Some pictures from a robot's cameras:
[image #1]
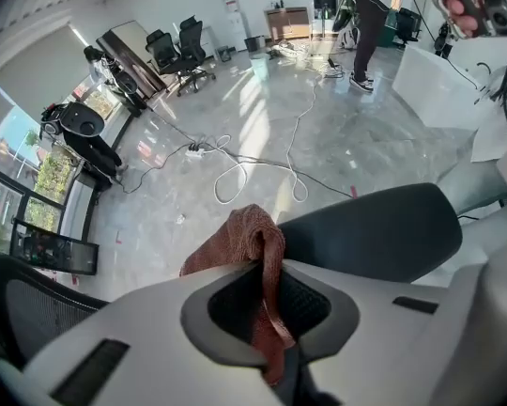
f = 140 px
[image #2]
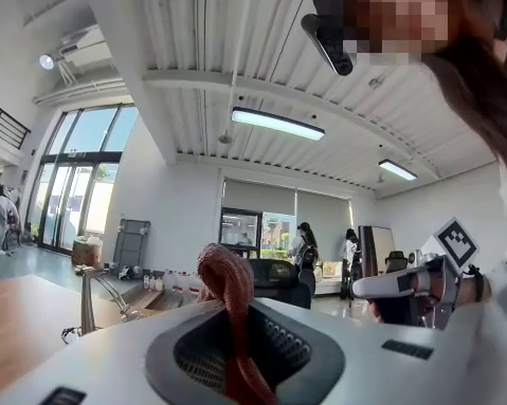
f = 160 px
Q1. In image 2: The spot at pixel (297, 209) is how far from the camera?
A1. around 395 cm

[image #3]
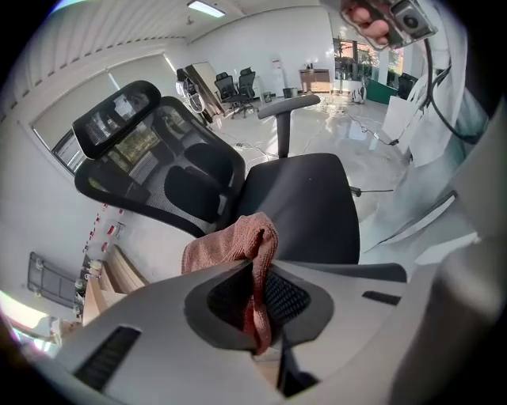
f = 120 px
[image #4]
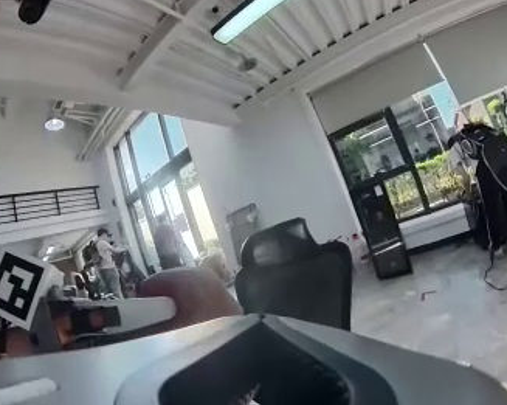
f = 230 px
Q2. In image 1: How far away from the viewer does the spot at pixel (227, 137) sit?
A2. around 121 cm

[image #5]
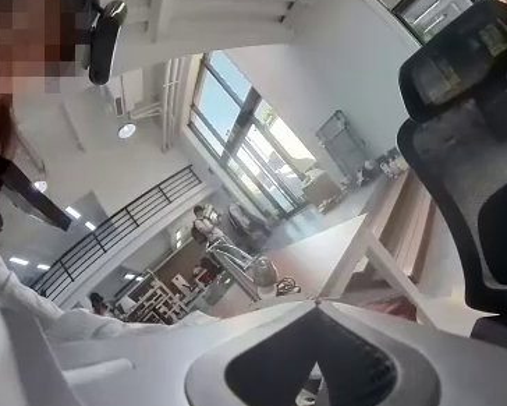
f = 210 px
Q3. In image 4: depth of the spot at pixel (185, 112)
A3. around 287 cm

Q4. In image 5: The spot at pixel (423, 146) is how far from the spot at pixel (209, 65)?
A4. around 558 cm

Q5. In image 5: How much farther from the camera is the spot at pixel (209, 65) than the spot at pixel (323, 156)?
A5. around 124 cm

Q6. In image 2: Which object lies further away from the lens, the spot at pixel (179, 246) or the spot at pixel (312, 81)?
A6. the spot at pixel (179, 246)

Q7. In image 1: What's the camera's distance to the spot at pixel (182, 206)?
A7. around 110 cm

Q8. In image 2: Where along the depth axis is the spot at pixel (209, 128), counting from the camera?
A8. around 257 cm

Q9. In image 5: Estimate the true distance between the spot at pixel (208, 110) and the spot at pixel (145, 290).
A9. around 548 cm

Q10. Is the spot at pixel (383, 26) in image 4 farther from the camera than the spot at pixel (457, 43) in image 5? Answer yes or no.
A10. yes

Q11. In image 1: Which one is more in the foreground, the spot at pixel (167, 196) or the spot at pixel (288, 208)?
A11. the spot at pixel (288, 208)

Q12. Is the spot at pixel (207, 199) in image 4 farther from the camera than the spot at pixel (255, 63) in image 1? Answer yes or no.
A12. yes

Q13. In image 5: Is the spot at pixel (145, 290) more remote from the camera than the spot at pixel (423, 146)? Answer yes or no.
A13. yes

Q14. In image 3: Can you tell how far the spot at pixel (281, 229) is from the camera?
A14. around 39 cm

